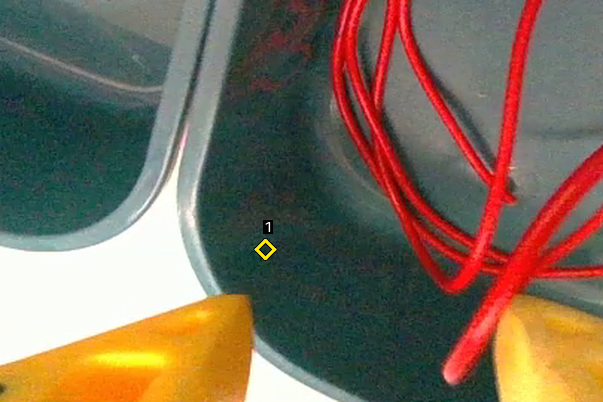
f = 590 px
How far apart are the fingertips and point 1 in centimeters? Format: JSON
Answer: {"estimate_cm": 6.7}
